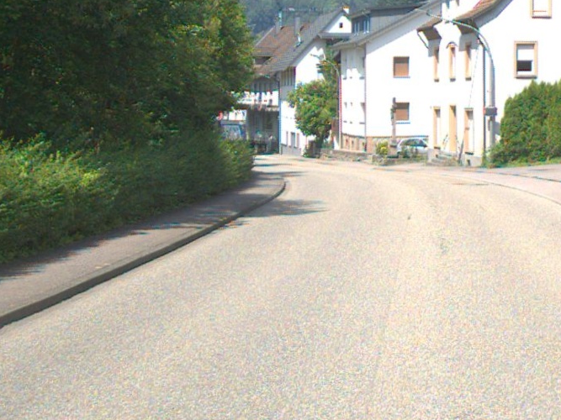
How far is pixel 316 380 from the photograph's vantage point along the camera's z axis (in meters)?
8.92

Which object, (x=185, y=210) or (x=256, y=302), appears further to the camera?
(x=185, y=210)

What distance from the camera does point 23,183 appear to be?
17934 millimetres

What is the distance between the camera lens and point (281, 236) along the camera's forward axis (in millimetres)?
22711

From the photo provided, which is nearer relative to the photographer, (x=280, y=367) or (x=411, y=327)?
(x=280, y=367)

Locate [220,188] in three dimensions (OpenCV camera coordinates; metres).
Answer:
(-1.55, -0.54, 36.36)

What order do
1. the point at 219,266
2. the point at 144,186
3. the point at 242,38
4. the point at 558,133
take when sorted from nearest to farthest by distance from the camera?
the point at 219,266, the point at 144,186, the point at 242,38, the point at 558,133

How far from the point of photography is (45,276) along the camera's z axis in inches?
629

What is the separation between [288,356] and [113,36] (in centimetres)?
1871

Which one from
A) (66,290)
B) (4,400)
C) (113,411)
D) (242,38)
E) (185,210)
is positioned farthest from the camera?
(242,38)

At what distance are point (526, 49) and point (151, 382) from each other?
59992mm

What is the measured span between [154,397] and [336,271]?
771 cm

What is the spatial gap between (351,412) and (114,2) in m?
21.0

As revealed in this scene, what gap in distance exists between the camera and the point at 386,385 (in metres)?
8.53

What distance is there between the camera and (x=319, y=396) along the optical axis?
821cm

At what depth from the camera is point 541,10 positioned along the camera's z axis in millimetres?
66965

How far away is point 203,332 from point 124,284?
15.9ft

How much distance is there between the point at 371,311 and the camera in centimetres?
1221

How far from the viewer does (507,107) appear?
62.3 metres

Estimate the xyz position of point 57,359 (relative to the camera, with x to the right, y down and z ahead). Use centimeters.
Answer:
(-165, 106, 1058)

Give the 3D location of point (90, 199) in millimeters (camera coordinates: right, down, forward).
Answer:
(-2859, -161, 21241)

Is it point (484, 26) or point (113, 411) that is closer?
point (113, 411)

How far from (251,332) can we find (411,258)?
6321 mm
